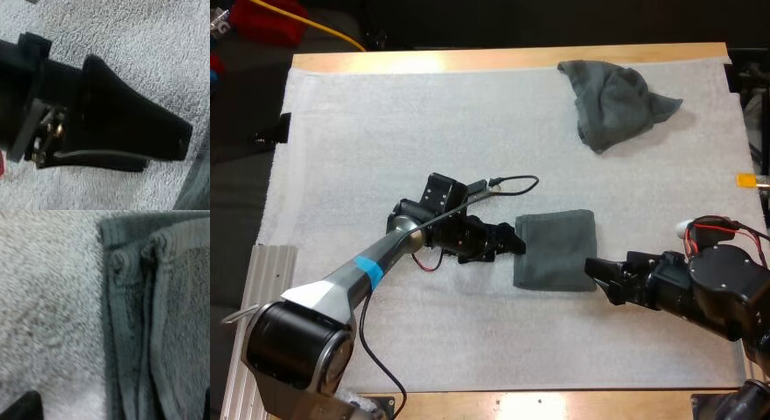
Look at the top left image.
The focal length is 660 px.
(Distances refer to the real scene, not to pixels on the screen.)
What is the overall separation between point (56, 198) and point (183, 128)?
14.4 cm

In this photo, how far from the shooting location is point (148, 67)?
479mm

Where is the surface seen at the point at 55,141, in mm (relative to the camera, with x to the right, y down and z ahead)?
(-27, 20, 361)

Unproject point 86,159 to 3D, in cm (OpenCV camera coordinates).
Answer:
(-1.1, 3.2, 39.6)

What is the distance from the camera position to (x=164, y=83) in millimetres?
465

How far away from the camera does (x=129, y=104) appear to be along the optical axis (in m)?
0.356

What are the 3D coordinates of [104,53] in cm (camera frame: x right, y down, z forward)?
(-0.1, -3.9, 50.7)

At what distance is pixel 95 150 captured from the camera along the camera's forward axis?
14.32 inches

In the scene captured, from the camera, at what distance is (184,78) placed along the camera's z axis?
0.458 meters

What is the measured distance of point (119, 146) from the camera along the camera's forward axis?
364mm

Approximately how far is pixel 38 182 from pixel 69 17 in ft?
0.454

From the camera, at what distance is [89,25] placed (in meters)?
0.527

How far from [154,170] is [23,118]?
5.09 inches

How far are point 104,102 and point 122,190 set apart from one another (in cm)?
11.8

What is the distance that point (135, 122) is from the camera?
36.1 cm

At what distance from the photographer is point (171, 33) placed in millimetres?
479

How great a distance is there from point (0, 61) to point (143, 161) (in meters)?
0.132
